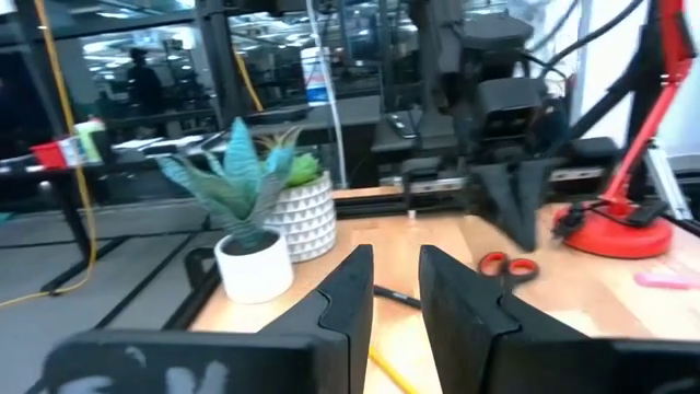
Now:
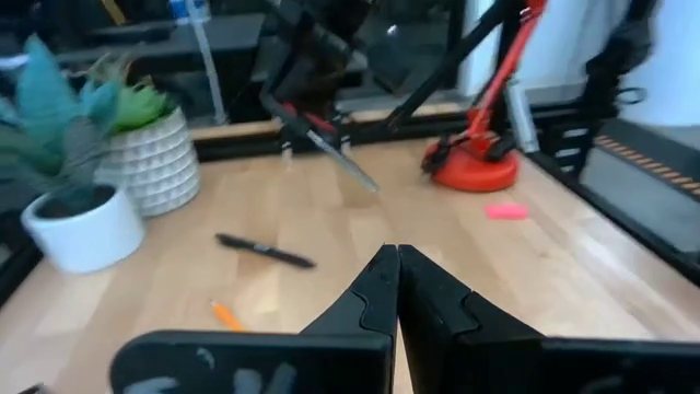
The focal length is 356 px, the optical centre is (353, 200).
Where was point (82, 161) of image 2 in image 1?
[262, 210]
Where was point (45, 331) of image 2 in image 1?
hidden
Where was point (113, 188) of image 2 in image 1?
[277, 234]
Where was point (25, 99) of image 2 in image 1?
[229, 161]
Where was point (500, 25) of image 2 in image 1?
[631, 95]
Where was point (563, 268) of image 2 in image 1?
out of view
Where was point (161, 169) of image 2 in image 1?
[311, 221]
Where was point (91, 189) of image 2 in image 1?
[261, 234]
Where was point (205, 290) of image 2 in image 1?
hidden
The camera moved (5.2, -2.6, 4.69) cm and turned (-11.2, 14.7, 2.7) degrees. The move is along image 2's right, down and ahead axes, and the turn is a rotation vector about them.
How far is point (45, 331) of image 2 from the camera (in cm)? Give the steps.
In image 1: hidden, so can't triangulate
Estimated depth ≈ 34.5 cm
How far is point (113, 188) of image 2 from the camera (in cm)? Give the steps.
In image 1: (277, 234)
Lens distortion: small
Corrected for the turn = (277, 234) rotated by (11.2, -14.7, -2.7) degrees = (174, 170)
Disparity in x = 174 - 113 = 61 px
Pixels from centre = 174 - 353 = -179 px
Depth = (focal length · move right - pixels from centre · move ahead) / disparity = (356 · 5.2 - (-179) · 4.69) / 61 = (1851.2 - (-839.51)) / 61 = 2690.71 / 61 = 44.1 cm
